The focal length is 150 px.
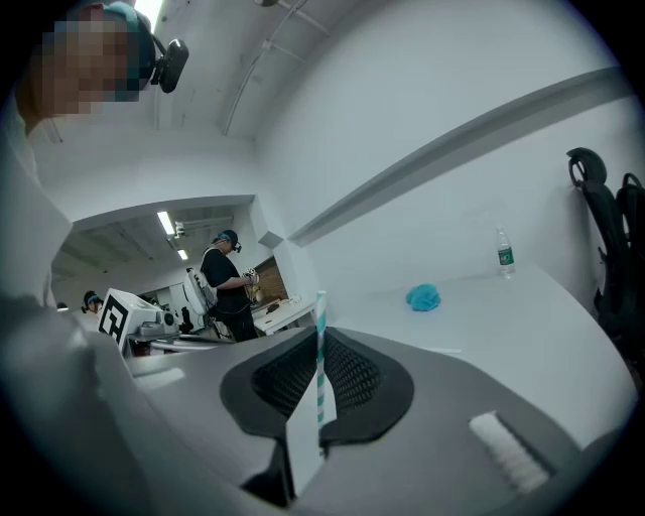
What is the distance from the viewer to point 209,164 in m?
1.33

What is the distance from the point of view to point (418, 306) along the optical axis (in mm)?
580

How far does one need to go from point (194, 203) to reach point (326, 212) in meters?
1.38

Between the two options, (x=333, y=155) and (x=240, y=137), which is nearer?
(x=333, y=155)

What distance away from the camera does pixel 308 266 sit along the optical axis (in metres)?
1.75

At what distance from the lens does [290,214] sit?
5.052ft

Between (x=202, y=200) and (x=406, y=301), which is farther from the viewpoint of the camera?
(x=202, y=200)

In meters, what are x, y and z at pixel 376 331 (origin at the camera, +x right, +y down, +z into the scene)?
(0.226, 0.321, 0.583)

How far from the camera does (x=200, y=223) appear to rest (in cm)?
278.1

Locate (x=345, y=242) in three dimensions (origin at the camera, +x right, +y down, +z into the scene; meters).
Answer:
(0.196, -0.109, 1.309)

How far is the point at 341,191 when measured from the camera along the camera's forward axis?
1.06 meters

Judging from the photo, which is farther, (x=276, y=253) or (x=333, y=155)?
(x=276, y=253)

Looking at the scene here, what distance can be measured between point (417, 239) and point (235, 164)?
207.2 centimetres

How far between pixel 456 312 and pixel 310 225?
50.94 inches

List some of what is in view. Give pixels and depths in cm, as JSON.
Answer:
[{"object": "straw", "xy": [320, 355], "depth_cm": 9.9}]

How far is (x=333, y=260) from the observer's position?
1.46 metres

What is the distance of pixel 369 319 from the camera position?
71.4cm

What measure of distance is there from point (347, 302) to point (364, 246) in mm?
606
